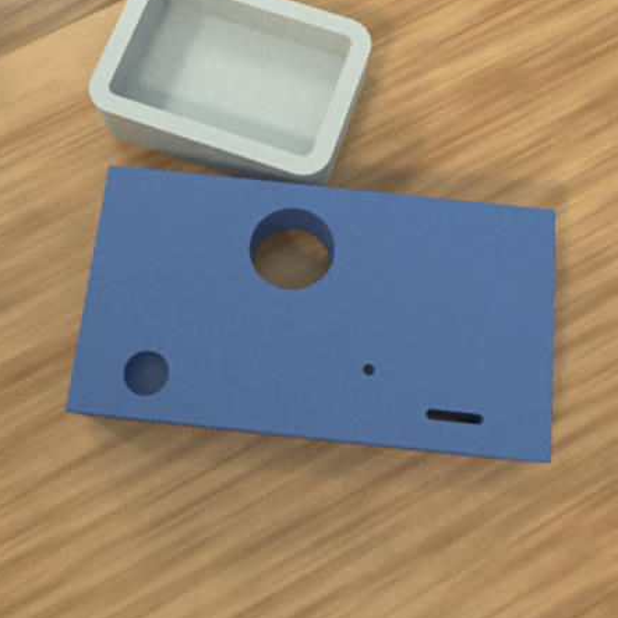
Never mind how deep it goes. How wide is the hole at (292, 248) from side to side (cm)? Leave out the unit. 3.3
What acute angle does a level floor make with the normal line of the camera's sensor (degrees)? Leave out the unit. 77
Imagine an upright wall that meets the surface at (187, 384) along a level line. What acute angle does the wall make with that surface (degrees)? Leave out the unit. 90
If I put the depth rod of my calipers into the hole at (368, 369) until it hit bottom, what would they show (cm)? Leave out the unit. 0.6
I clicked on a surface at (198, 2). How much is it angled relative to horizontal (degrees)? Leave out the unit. 90
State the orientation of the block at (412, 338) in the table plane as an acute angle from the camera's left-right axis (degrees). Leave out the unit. 6
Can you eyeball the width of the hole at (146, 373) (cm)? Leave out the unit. 1.7
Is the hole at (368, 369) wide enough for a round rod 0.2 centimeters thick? yes
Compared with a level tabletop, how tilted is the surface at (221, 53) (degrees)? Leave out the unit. 0
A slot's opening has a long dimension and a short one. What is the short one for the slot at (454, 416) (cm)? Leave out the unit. 0.4
